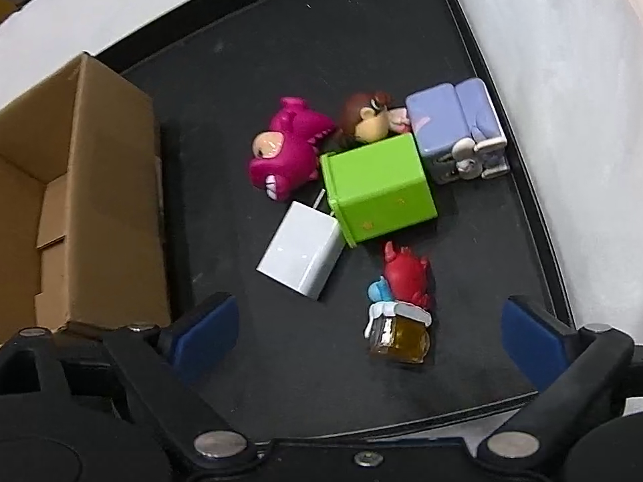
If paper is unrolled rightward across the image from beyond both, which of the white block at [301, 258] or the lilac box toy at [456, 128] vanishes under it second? The lilac box toy.
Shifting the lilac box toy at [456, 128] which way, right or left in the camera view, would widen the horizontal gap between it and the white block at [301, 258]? Right.
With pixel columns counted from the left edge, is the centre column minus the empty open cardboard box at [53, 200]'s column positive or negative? Positive.
